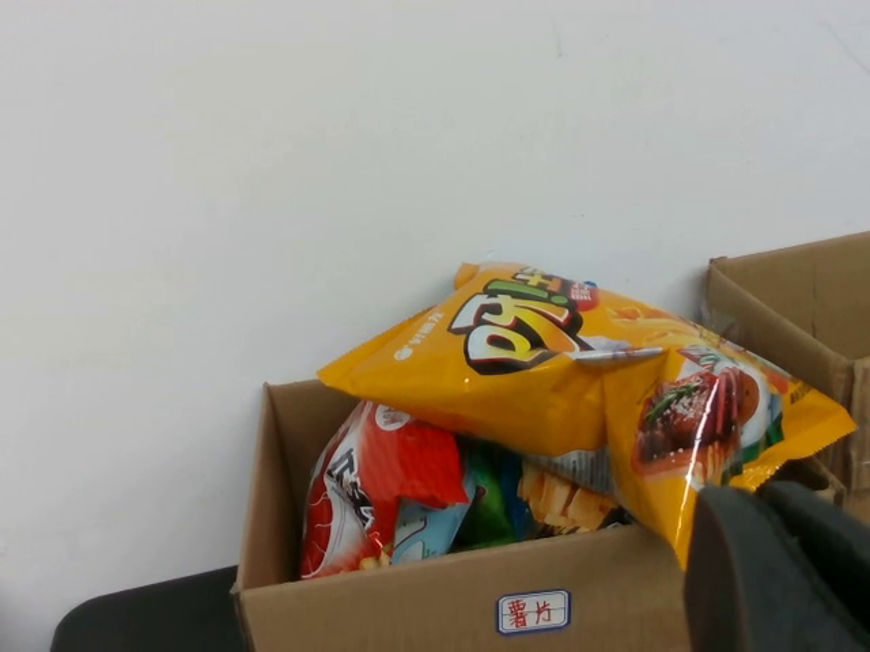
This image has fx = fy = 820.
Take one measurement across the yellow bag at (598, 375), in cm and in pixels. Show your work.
True size ≈ 10.8 cm
Opposite edges: (553, 468), (635, 302)
Size in the image = √((635 − 553)² + (468 − 302)²) = 185 px
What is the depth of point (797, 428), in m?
0.45
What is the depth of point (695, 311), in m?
0.64
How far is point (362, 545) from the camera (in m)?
0.47
